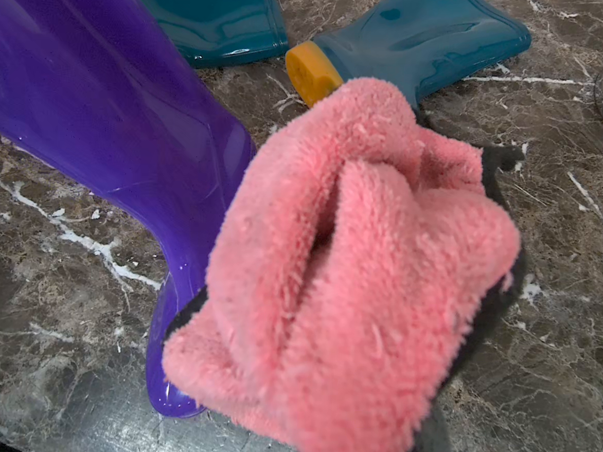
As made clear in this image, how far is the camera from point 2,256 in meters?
0.40

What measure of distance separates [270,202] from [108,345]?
1.154 ft

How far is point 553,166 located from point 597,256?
10.1 centimetres

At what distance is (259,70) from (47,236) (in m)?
0.29

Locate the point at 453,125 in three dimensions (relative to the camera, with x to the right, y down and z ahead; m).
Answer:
(0.184, -0.113, 0.386)

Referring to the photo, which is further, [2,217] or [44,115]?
[2,217]

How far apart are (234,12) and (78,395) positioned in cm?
41.5

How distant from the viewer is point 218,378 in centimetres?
9.6

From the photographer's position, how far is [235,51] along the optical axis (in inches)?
16.76

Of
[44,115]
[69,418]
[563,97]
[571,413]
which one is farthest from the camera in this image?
[563,97]

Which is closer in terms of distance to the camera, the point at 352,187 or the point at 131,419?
the point at 352,187

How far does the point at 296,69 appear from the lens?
15.20 inches

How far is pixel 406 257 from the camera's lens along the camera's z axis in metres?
0.07

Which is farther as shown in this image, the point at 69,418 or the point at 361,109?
the point at 69,418

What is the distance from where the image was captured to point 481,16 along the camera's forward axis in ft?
1.30

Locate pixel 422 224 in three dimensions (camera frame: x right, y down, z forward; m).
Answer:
(0.026, 0.000, 0.071)

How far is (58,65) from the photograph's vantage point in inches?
6.56

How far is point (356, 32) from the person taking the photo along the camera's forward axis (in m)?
0.40

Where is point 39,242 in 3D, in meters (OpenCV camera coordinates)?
(-0.264, 0.013, 0.404)

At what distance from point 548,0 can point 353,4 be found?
284 mm

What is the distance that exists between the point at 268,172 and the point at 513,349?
33.7 cm

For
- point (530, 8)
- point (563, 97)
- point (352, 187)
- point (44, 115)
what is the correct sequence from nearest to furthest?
point (352, 187), point (44, 115), point (563, 97), point (530, 8)

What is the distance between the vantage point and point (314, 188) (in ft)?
0.25
